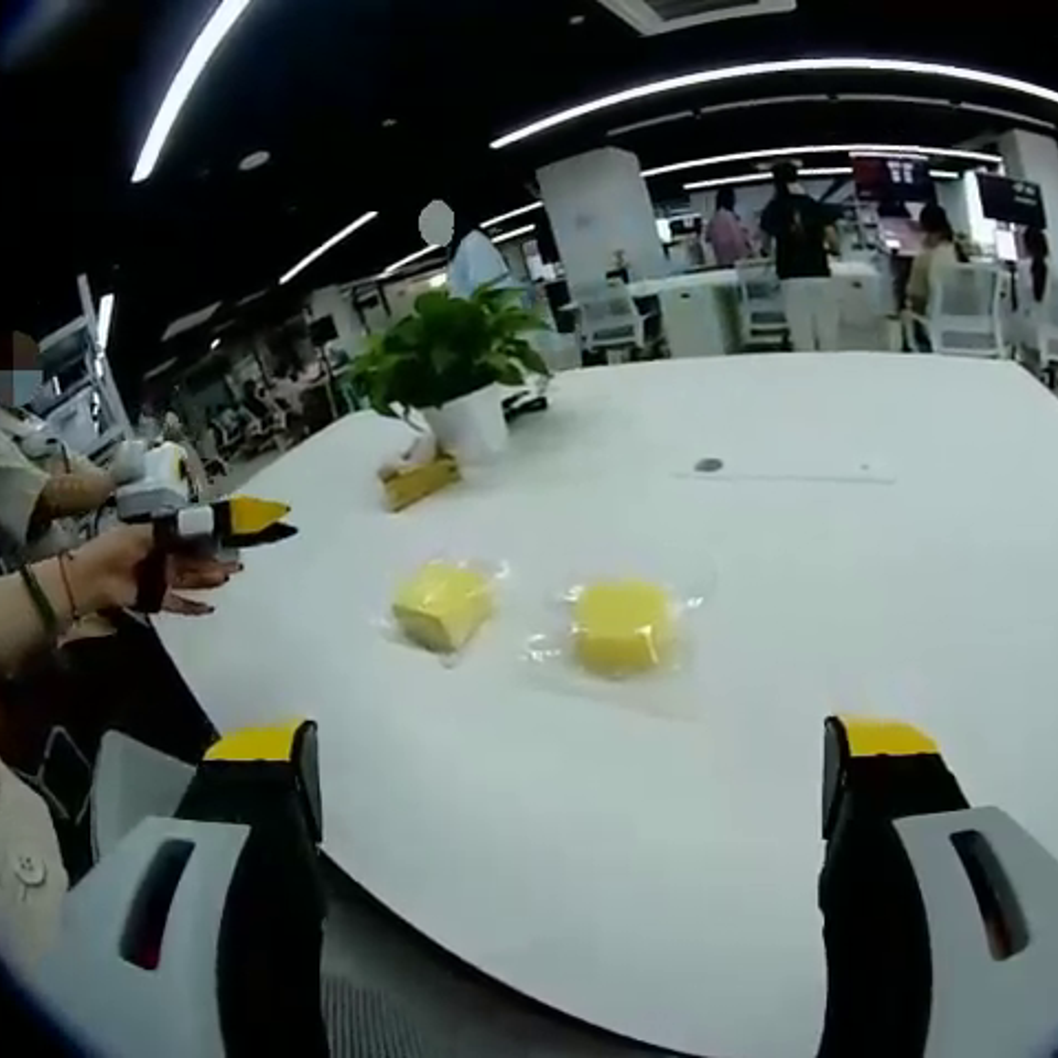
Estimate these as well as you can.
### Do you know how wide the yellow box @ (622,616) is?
approximately 7.8cm

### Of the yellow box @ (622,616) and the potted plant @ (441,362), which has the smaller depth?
the yellow box

